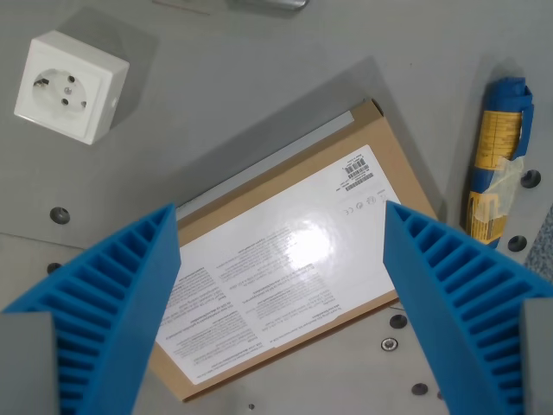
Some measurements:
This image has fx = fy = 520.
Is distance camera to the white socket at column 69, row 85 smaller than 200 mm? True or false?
False
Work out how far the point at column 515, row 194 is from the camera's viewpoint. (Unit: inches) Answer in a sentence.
The estimated depth of the point at column 515, row 194 from the camera is 19.0 in.
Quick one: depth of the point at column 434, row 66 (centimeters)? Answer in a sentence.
From where the picture was taken, the point at column 434, row 66 is about 43.3 cm away.
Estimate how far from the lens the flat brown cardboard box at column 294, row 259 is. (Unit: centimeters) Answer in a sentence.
The flat brown cardboard box at column 294, row 259 sits 43.9 cm from the camera.
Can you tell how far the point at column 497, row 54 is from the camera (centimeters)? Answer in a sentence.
In camera coordinates, the point at column 497, row 54 has a depth of 42.9 cm.
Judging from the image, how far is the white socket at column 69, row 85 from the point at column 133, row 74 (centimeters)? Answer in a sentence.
distance from the white socket at column 69, row 85 to the point at column 133, row 74 is roughly 5.2 cm
